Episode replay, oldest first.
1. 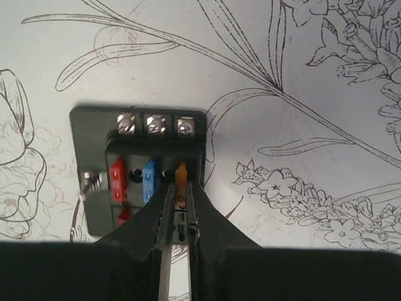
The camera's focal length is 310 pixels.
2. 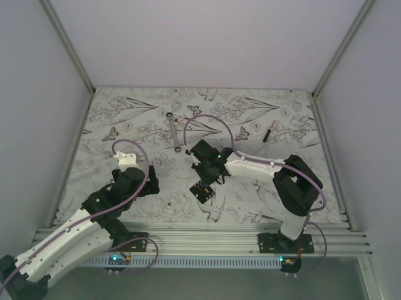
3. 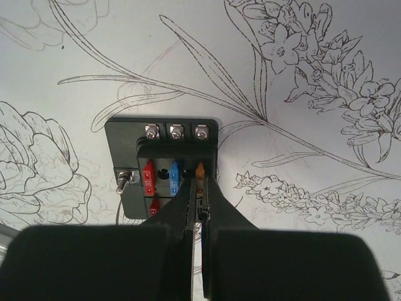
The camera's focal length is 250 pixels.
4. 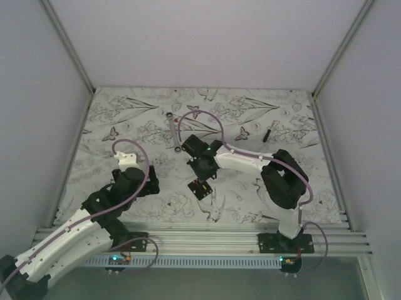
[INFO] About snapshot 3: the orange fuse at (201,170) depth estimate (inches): 5.8
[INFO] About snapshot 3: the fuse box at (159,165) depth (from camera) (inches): 6.0
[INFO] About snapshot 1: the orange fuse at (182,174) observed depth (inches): 5.9
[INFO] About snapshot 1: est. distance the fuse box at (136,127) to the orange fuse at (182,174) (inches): 1.3
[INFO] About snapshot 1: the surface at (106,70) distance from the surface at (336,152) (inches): 4.8
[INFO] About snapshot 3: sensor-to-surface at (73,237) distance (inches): 1.3
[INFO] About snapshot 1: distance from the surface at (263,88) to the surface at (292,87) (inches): 0.5
